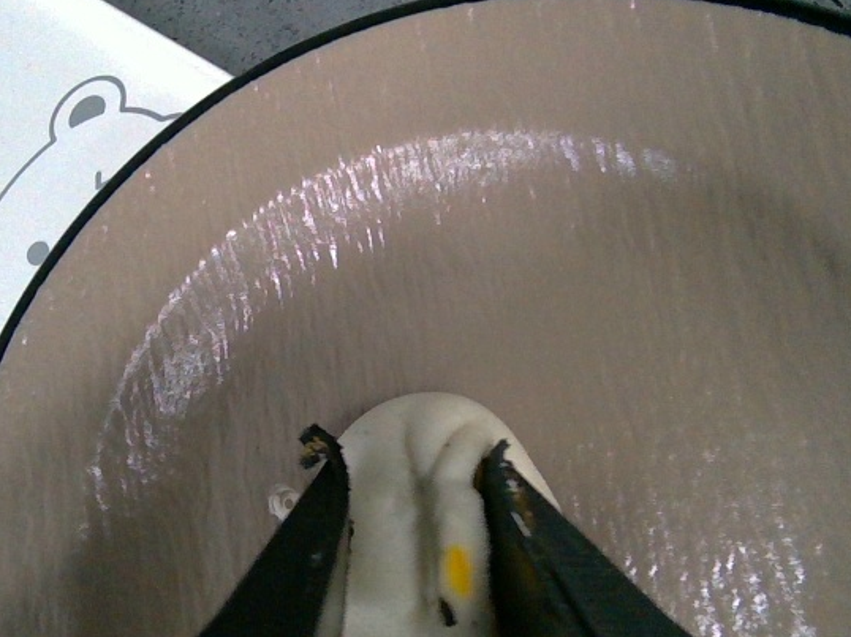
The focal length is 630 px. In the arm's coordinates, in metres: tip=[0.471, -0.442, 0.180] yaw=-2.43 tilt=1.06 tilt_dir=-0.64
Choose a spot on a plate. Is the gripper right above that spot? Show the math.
Plate: pixel (557, 201)
Going straight down, the gripper lands at: (405, 477)
Offset right in the picture ≈ 0.031 m
Offset up in the picture ≈ 0.065 m
Picture right, in the arm's axes = (cos(yaw), sin(yaw)) = (cos(-2.43), sin(-2.43)) = (-0.757, -0.653)
Picture up, in the arm's axes = (-sin(yaw), cos(yaw)) = (0.653, -0.757)
Move = offset right × picture right + offset up × picture up = 0.031 × (-0.757, -0.653) + 0.065 × (0.653, -0.757) = (0.019, -0.069) m
New position = tip + move = (0.471, -0.442) + (0.019, -0.069) = (0.490, -0.511) m
Length of the move = √(0.019² + (-0.069)²) = 0.072 m
Lined up (within 0.02 m)? 0.072 ≥ 0.02, so no
